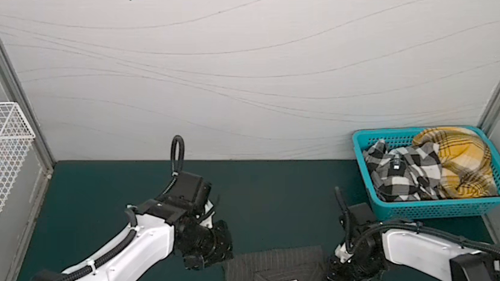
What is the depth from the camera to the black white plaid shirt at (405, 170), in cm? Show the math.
Real span ≈ 18.4 cm
Opposite edges: (369, 170), (441, 170)
Span in the image = 441 − 369 = 72 px
Focal length ≈ 440 px
Depth = focal length × real span ÷ span in the image = 440 × 18.4 ÷ 72 = 112.4 cm
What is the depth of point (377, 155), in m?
1.148
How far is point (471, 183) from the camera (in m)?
1.072
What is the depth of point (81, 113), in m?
1.149
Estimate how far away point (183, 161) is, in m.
0.773
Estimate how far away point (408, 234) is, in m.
0.692
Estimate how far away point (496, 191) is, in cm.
107.9
